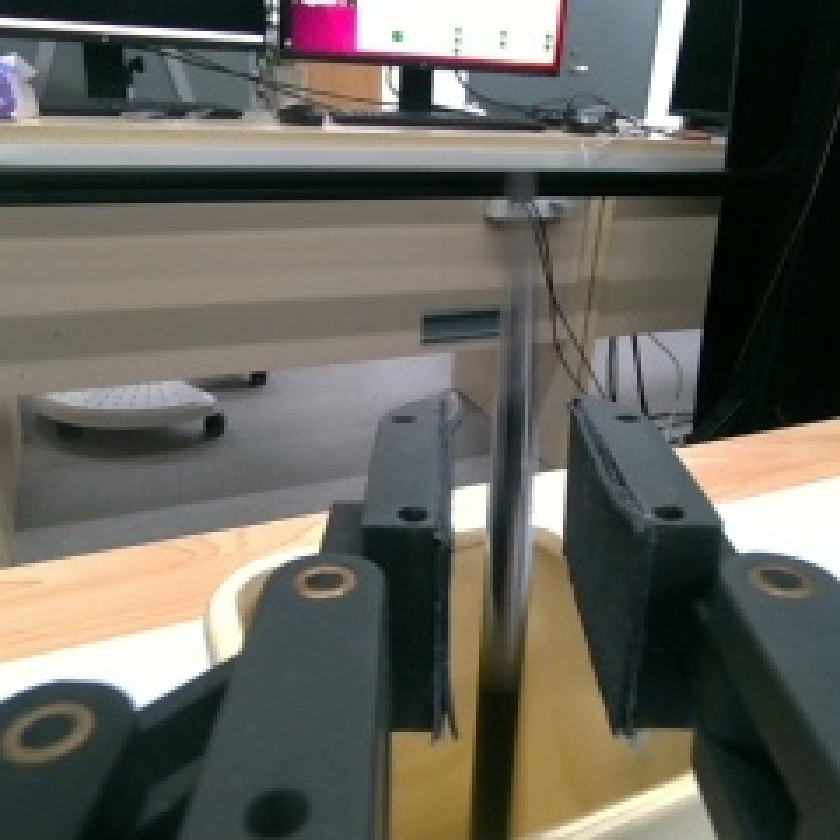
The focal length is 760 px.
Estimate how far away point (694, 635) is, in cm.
7.6
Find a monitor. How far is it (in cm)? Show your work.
Location: (421, 36)
Edge pixels: (292, 56), (558, 56)
Size in the image = 558 - 292 = 266 px
Physical size ≈ 58.5 cm
Distance from the camera = focal length * physical size / size in the image = 760 * 58.5 / 266 = 167.1 cm
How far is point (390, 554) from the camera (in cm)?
7.7
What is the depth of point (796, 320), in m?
1.357
